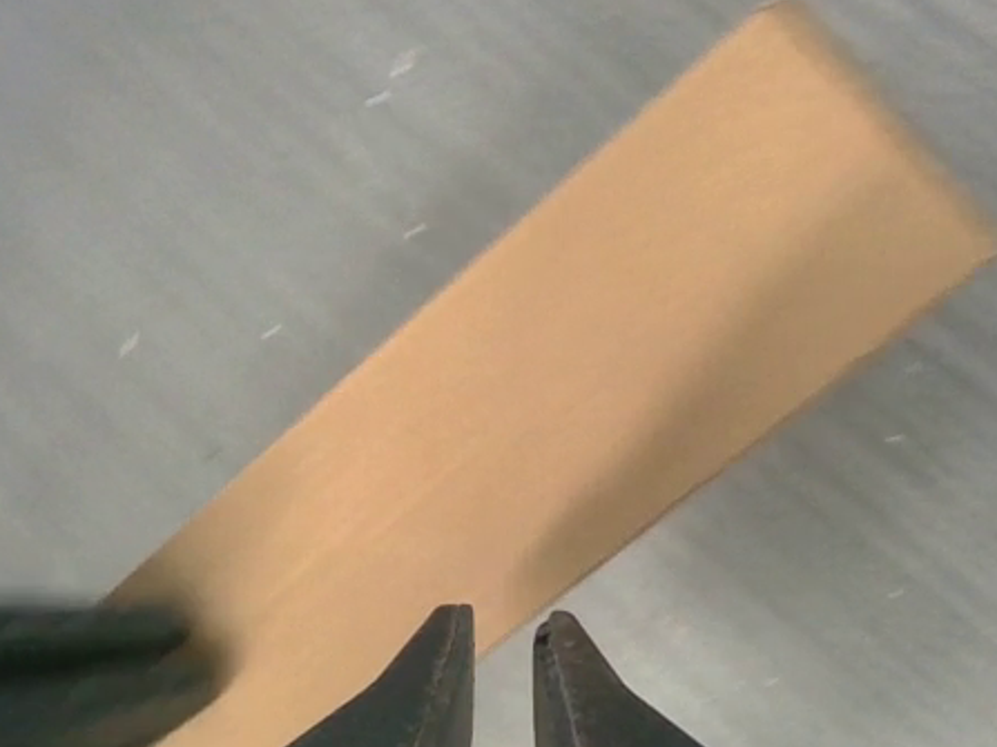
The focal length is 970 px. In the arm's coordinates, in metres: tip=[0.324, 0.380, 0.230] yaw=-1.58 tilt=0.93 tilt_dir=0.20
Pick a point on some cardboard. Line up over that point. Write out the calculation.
Cardboard: pixel (761, 230)
Where the gripper would land: (658, 574)
Error right in the picture ≈ 0.039 m
Error up in the picture ≈ 0.067 m
Picture right, in the arm's axes = (cos(yaw), sin(yaw)) = (cos(-1.58), sin(-1.58)) = (-0.009, -1.000)
Picture up, in the arm's axes = (-sin(yaw), cos(yaw)) = (1.000, -0.009)
Move = error right * picture right + error up * picture up = 0.039 * (-0.009, -1.000) + 0.067 * (1.000, -0.009) = (0.067, -0.040) m
Goal = tip + move = (0.324, 0.380) + (0.067, -0.040) = (0.391, 0.340) m
Distance to move = sqrt(0.067^2 + (-0.040)^2) = 0.078 m
Already lined up (within 0.02 m)? 0.078 >= 0.02, so no
